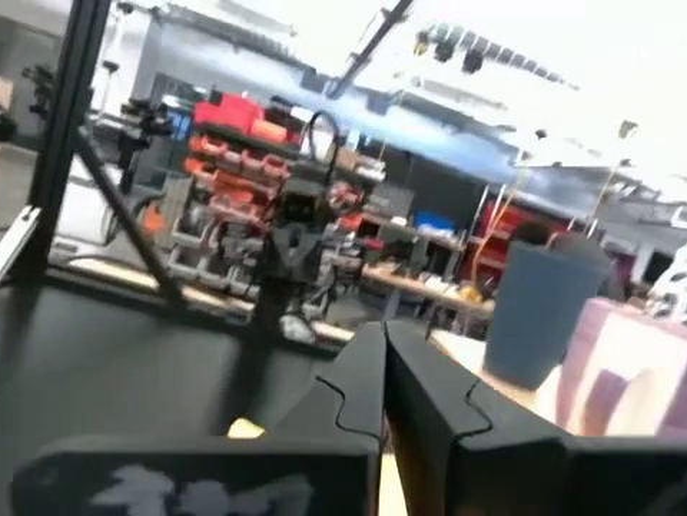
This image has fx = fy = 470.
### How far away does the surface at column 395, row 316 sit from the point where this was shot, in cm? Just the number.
298.1

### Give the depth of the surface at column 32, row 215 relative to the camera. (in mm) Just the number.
642

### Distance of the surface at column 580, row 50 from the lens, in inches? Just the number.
143.0

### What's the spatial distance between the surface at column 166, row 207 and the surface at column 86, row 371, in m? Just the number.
2.407

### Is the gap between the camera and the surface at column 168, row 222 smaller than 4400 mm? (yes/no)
Yes

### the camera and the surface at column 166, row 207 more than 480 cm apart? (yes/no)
No

